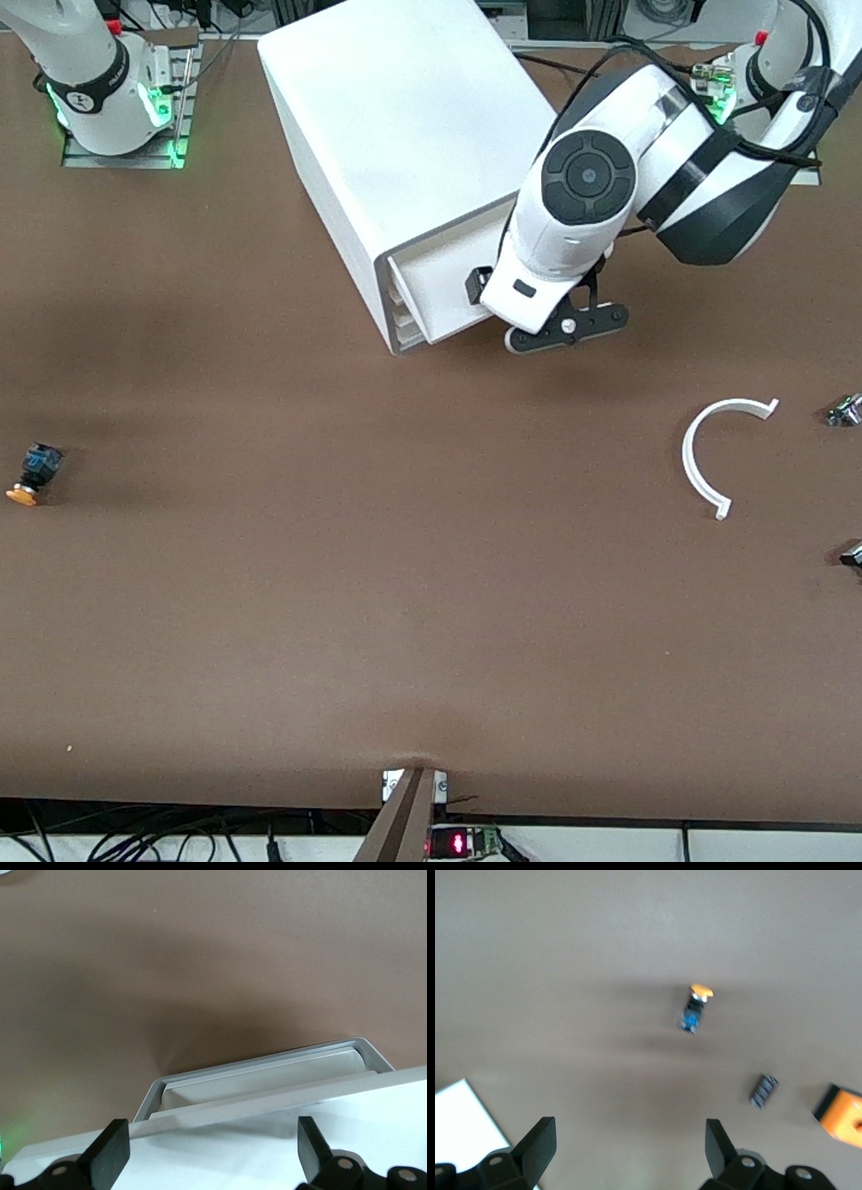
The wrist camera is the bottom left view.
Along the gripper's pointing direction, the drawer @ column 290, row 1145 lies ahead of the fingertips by 0.5cm.
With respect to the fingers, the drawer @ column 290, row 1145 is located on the right.
